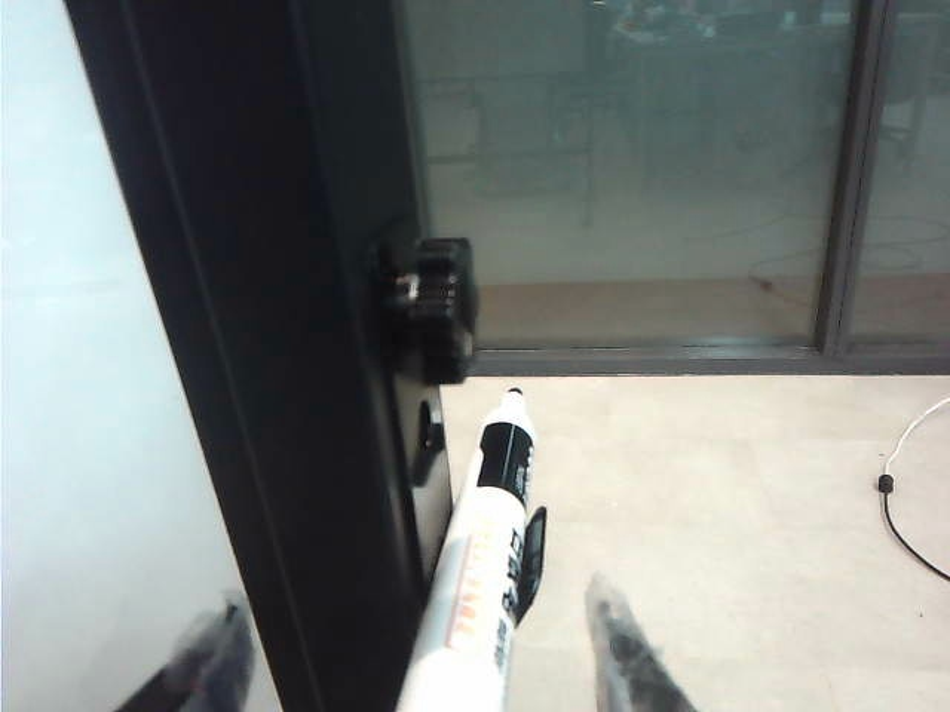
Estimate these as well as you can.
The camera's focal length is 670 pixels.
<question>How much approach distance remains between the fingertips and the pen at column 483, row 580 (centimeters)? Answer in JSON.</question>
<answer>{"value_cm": 1.3}</answer>
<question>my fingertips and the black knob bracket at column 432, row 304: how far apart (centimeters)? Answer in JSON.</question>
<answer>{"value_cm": 4.4}</answer>
